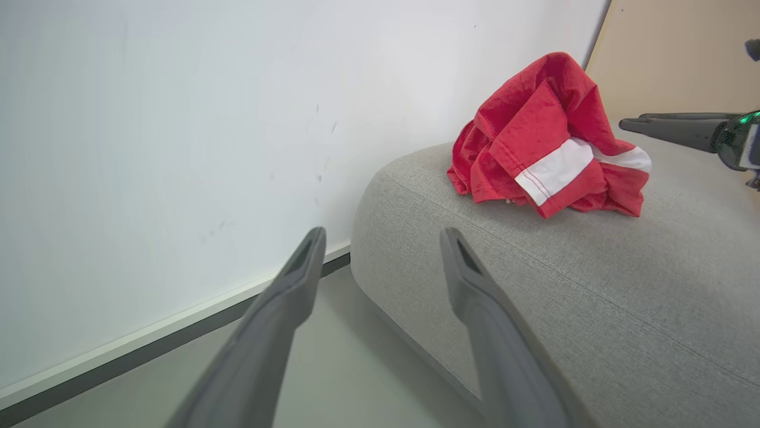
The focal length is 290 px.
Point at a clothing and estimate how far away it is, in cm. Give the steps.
Position in the image: (534, 142)
Opposite edges: (474, 117), (647, 155)
Span in the image = sqrt((647 - 474)**2 + (155 - 117)**2) = 177 px
Physical span ~ 20.5 cm
Distance from the camera = focal length * physical span / span in the image = 290 * 20.5 / 177 = 33.6 cm
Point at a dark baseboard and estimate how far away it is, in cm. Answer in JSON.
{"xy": [179, 333], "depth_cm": 49.1}
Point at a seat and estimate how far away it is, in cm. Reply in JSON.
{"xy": [594, 285], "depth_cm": 28.7}
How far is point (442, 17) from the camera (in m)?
0.572
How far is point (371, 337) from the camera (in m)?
0.566
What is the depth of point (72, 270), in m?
0.351
